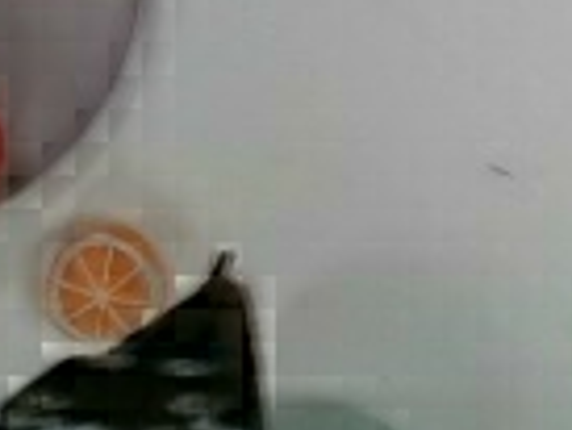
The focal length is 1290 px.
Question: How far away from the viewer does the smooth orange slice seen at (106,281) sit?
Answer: 564 millimeters

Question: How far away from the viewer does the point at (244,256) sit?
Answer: 571 millimeters

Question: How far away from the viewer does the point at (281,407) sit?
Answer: 576 millimeters

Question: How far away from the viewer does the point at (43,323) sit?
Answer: 565 millimeters

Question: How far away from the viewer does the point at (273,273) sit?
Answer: 573 millimeters

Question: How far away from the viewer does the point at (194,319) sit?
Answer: 147 millimeters

